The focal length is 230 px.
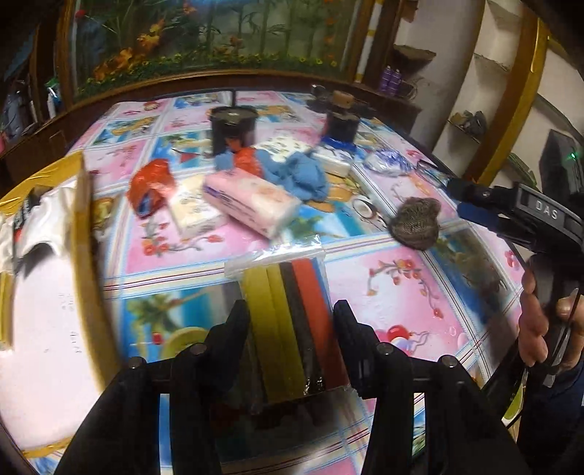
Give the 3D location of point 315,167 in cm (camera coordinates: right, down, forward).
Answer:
(2.4, -7.8, 21.2)

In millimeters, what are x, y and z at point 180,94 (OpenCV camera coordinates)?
(-318, -436, 477)

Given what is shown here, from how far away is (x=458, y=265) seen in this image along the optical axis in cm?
21.8

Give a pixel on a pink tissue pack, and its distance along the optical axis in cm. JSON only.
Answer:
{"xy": [252, 203], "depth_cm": 16.9}

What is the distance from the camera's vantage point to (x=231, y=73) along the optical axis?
0.934m

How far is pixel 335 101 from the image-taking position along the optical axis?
296mm

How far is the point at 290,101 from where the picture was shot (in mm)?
506

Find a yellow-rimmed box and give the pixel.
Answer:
(88, 256)

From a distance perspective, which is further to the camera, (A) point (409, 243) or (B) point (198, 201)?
(A) point (409, 243)

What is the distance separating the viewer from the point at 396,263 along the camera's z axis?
20.2cm

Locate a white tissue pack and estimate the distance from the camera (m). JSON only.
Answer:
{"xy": [193, 210], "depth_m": 0.180}

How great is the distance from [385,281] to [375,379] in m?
0.132

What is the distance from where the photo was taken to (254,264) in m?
0.139

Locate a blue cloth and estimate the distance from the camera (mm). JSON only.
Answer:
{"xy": [303, 175], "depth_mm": 204}

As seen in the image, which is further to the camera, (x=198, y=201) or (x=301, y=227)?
(x=301, y=227)

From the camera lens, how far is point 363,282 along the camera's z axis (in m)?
0.182

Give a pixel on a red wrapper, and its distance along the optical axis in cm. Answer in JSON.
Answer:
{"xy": [150, 186], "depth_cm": 17.5}

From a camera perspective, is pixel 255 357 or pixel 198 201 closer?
pixel 255 357

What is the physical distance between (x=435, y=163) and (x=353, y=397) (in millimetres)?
496

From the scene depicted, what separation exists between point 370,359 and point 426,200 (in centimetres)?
20.2

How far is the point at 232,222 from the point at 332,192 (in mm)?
123

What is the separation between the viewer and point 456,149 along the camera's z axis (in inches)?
40.91
